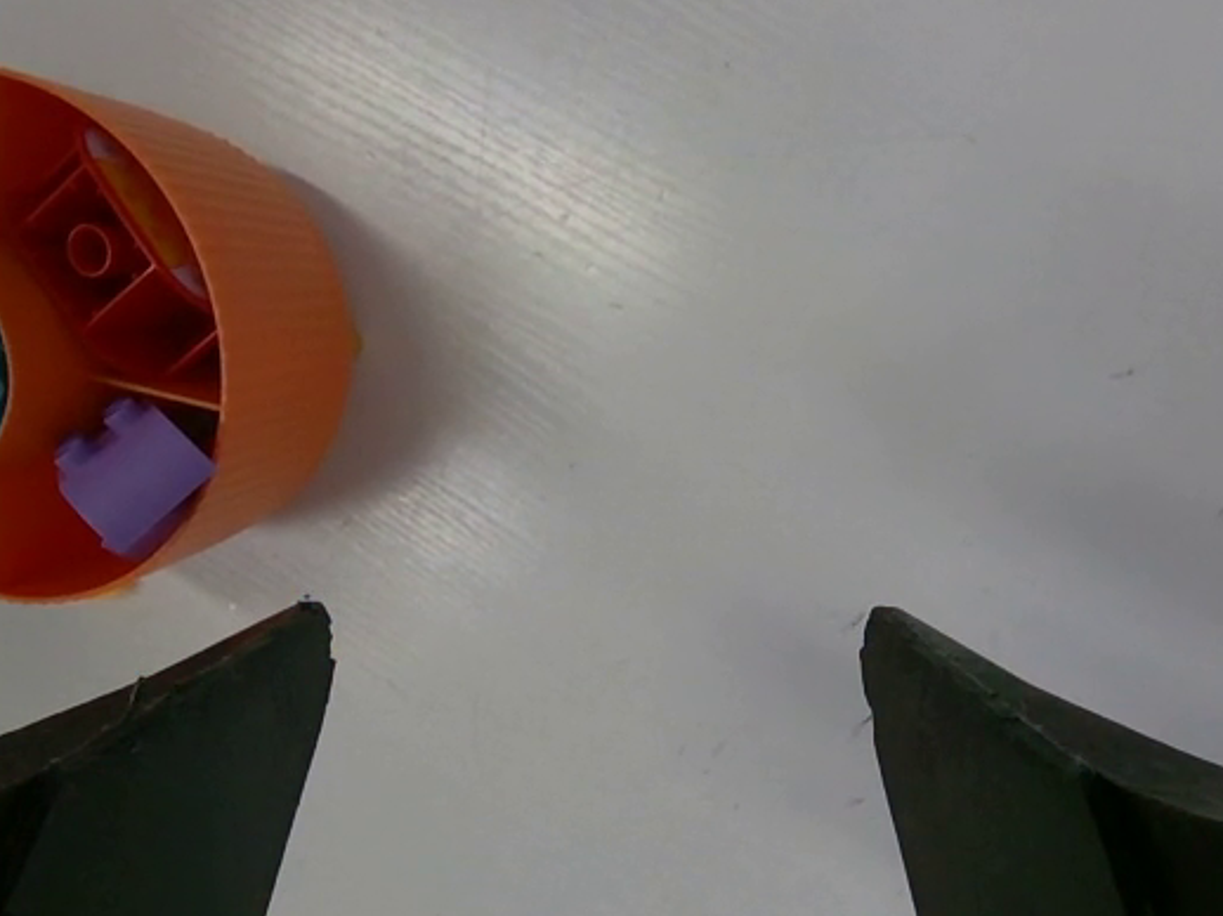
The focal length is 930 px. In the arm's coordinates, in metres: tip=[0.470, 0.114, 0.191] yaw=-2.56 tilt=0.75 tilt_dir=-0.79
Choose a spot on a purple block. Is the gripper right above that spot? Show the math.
Purple block: pixel (131, 478)
Spot straight below the gripper: (709, 494)
Error right in the picture: about -0.135 m
Error up in the picture: about 0.015 m
Picture right, in the arm's axes = (cos(yaw), sin(yaw)) = (cos(-2.56), sin(-2.56)) = (-0.836, -0.549)
Picture up, in the arm's axes = (-sin(yaw), cos(yaw)) = (0.549, -0.836)
Move = error right * picture right + error up * picture up = -0.135 * (-0.836, -0.549) + 0.015 * (0.549, -0.836) = (0.121, 0.062) m
Goal = tip + move = (0.470, 0.114) + (0.121, 0.062) = (0.591, 0.176) m
Distance to move = sqrt(0.121^2 + 0.062^2) = 0.136 m
Lined up (within 0.02 m)? 0.136 >= 0.02, so no
